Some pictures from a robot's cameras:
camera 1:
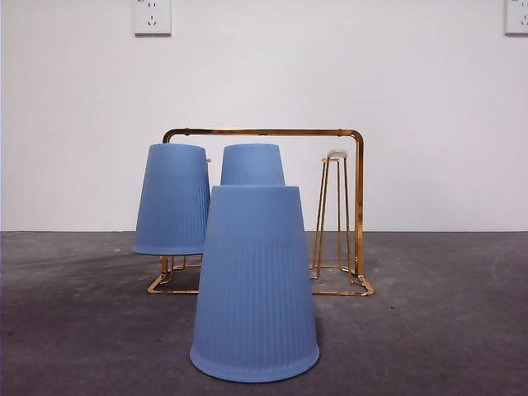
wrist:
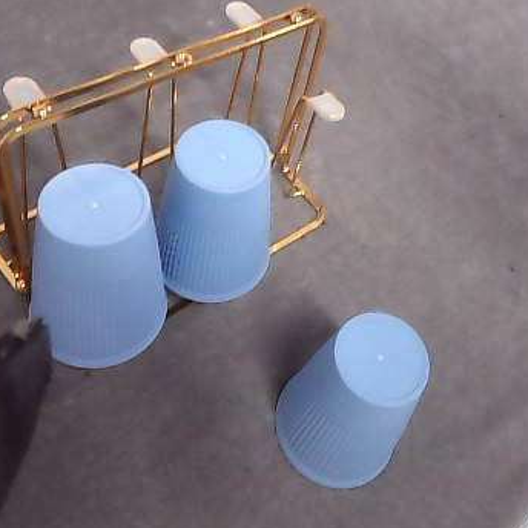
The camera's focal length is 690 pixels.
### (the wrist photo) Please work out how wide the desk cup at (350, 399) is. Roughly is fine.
3 in.

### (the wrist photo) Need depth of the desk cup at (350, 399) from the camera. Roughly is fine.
15 in.

